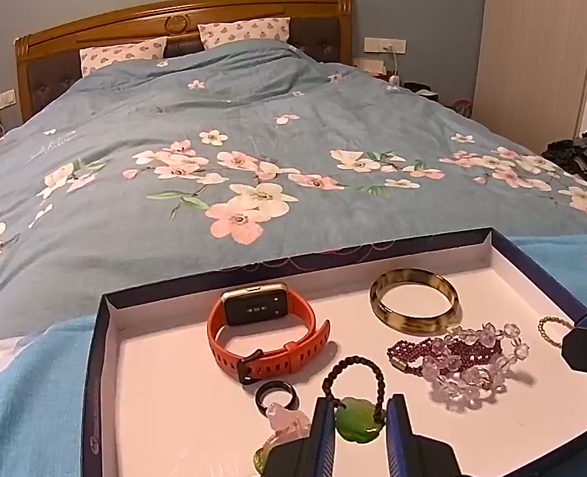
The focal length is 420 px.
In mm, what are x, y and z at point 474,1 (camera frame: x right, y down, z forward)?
(1039, -1533, 2139)

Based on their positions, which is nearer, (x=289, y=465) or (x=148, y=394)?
(x=289, y=465)

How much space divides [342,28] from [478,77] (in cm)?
98.1

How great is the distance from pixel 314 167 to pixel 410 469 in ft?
2.421

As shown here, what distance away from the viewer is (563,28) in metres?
1.587

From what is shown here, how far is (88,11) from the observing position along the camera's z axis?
1792 mm

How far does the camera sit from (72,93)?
1.616m

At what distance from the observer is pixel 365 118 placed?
112.4 centimetres

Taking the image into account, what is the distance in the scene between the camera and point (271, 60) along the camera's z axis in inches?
68.62

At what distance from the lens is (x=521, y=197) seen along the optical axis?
0.658 metres

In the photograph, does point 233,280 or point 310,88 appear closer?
point 233,280

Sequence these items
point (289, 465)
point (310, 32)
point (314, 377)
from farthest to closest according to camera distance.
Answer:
1. point (310, 32)
2. point (314, 377)
3. point (289, 465)

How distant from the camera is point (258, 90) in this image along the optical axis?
1.527 m

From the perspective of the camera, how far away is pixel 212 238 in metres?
0.481

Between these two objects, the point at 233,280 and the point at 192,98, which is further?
the point at 192,98

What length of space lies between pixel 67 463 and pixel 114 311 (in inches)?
4.17

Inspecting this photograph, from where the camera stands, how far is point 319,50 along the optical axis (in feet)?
6.728

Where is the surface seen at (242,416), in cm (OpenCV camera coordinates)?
(-2.9, 9.2, 20.6)

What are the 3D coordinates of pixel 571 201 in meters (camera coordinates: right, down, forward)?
(0.509, -0.087, 0.657)

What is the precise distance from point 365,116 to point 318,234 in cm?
75.1

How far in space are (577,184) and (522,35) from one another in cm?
167.4

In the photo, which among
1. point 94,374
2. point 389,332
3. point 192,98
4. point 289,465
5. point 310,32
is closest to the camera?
point 289,465

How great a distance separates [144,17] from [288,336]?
2.122 metres
